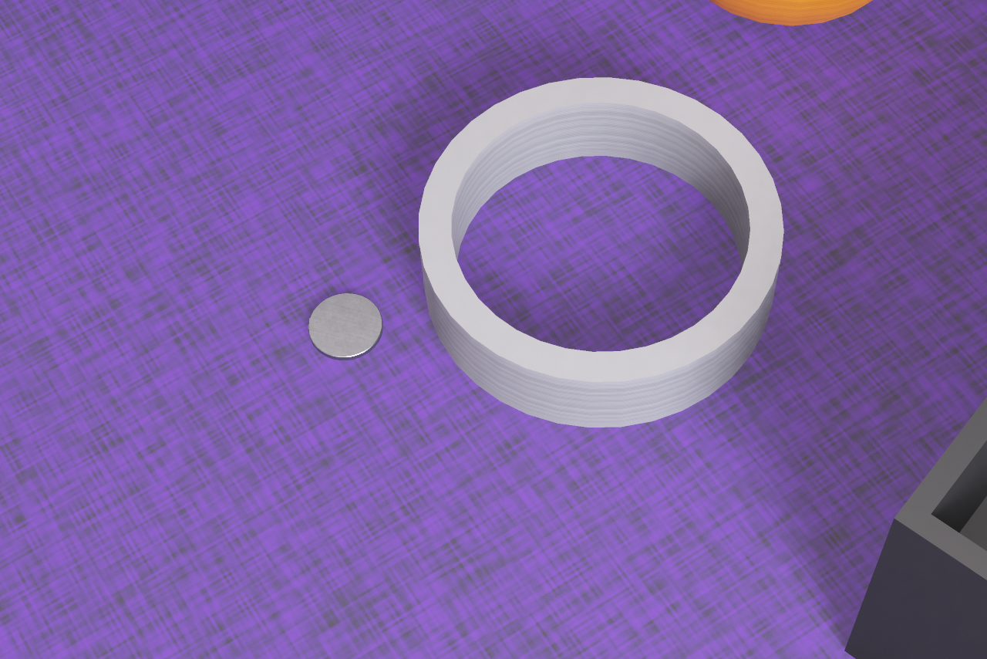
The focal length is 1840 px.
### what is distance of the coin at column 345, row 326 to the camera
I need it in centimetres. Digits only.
48.2

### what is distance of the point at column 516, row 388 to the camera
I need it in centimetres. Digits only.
46.1

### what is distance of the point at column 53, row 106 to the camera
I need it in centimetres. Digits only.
52.4

